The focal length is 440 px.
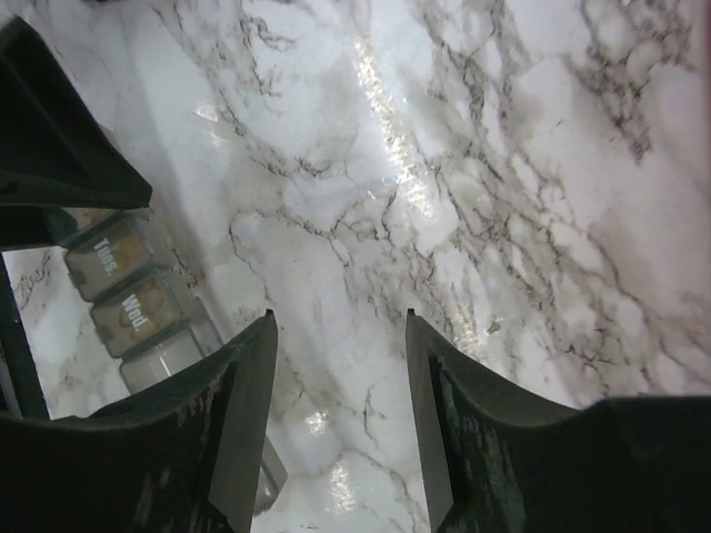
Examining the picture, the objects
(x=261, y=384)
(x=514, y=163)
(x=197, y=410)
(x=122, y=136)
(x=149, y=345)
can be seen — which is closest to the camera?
(x=197, y=410)

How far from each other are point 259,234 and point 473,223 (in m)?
0.12

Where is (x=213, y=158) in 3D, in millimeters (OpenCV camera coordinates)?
(-86, -66, 259)

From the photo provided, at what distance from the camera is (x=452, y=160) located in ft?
0.80

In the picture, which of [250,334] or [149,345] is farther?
[149,345]

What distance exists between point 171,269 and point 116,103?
13.8 centimetres

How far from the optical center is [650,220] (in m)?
0.23

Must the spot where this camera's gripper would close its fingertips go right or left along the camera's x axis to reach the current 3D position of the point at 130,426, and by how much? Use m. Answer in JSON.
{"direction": "left", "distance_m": 0.025}

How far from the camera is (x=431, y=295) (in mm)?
245

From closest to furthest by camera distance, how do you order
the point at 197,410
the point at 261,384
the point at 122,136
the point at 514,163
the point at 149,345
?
the point at 197,410, the point at 261,384, the point at 149,345, the point at 514,163, the point at 122,136

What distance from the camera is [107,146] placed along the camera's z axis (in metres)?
0.18

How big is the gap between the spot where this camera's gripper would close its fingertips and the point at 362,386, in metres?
0.11

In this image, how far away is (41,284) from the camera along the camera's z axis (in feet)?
0.89

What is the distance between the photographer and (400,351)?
0.811 ft

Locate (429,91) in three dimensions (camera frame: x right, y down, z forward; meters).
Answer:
(0.040, -0.100, 0.246)

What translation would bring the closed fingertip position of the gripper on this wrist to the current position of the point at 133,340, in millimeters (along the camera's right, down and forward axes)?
(-92, 11, 40)

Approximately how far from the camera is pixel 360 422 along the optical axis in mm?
249

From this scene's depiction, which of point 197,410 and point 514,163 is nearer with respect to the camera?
point 197,410

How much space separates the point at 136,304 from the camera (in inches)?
7.46

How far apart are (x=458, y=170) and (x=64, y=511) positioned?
0.758 feet

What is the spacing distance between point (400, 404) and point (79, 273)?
0.575ft

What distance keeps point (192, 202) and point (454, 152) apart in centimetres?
15.6

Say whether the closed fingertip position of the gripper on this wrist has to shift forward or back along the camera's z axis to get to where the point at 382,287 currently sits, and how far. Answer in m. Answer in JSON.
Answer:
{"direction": "forward", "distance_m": 0.099}

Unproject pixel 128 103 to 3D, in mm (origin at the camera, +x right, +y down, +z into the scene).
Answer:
(-141, -101, 264)

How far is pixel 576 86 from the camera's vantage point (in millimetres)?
238

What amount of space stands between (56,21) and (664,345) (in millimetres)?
406

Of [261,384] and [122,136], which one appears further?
[122,136]
